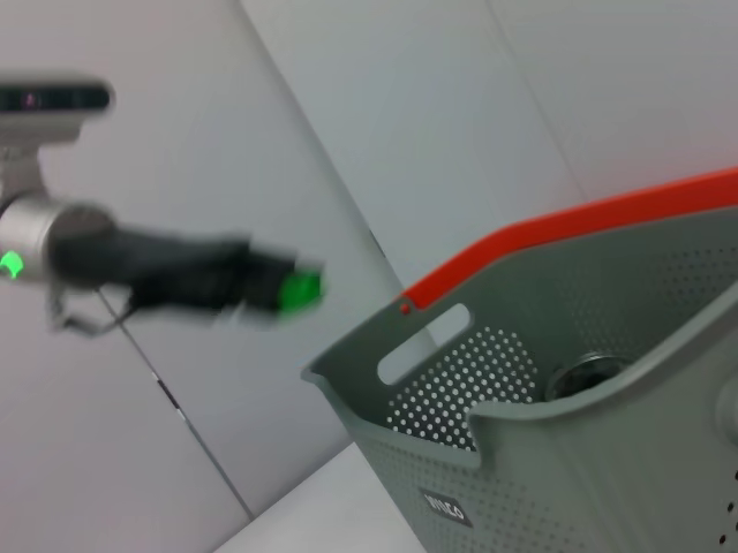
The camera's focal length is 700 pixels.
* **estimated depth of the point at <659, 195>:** 510 millimeters.
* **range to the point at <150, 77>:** 846 millimeters.
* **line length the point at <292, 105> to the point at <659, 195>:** 546 millimeters.
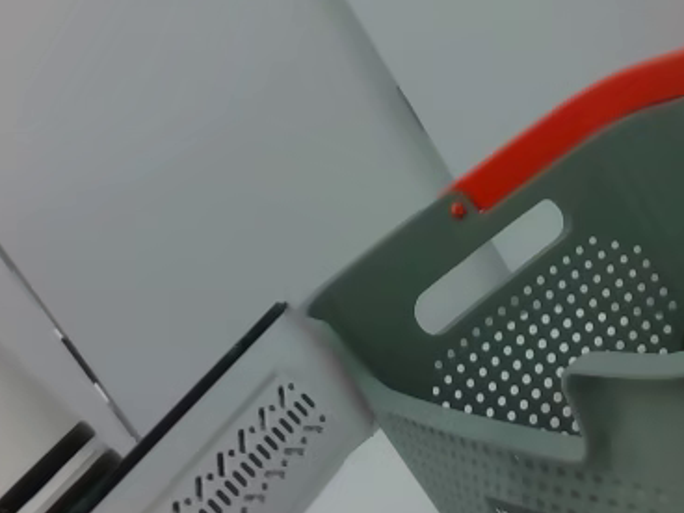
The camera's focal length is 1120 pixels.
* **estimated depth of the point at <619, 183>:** 642 millimeters.
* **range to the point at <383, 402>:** 500 millimeters.
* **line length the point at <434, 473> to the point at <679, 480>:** 192 millimeters.
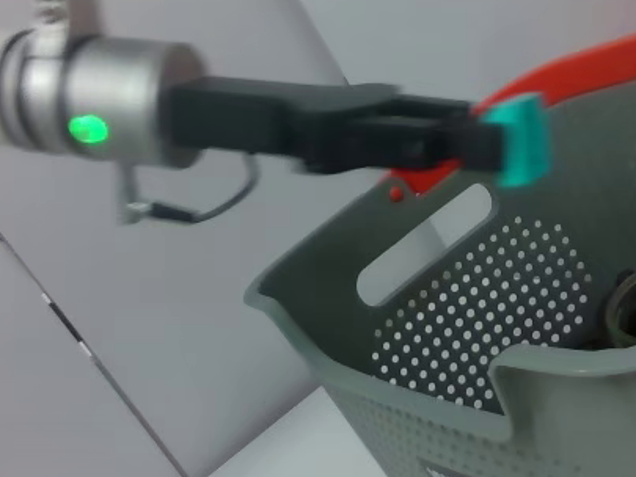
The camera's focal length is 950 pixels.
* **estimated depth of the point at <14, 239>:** 782 millimeters.
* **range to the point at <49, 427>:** 794 millimeters.
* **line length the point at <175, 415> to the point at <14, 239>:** 205 millimeters.
